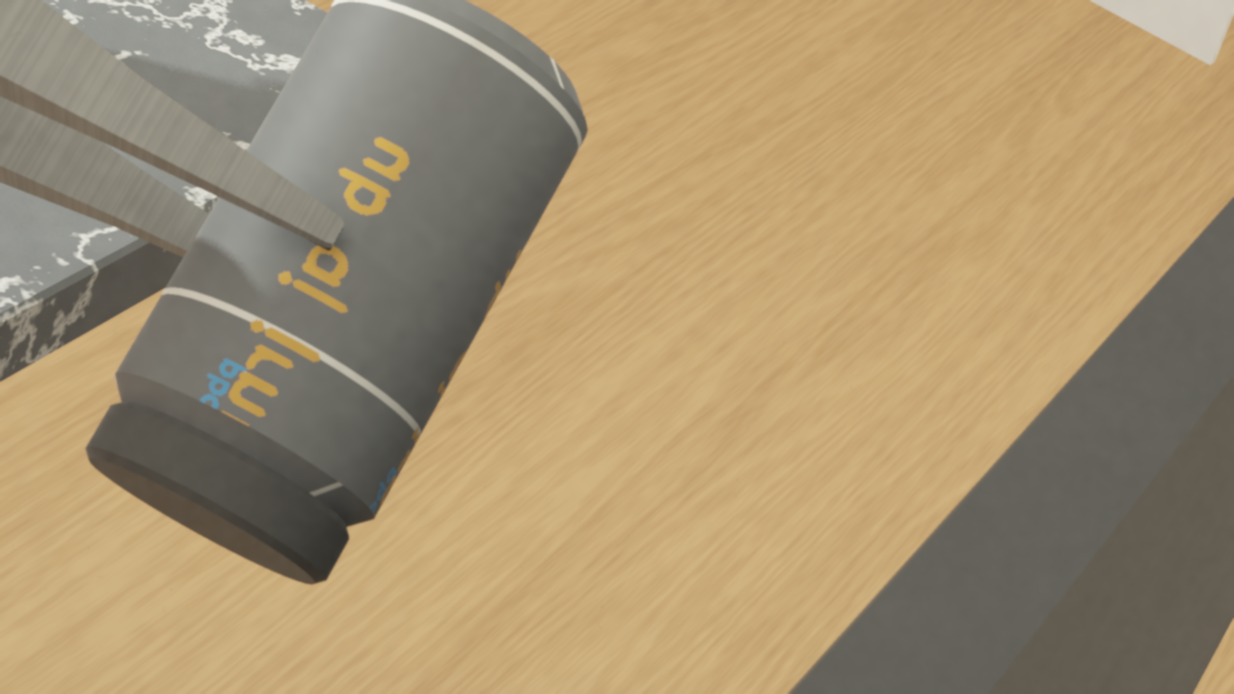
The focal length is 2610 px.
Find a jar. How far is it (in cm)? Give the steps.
Pixel: (363, 328)
Edge pixels: (196, 532), (486, 11)
Size in pixels = √((486 − 196)² + (532 − 11)²) = 596 px
Actual size ≈ 13.9 cm
Distance from the camera = focal length × actual size / size in pixels = 2610 × 13.9 / 596 = 60.9 cm
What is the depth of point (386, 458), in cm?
59.8
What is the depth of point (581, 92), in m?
3.039
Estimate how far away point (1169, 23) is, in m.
1.032
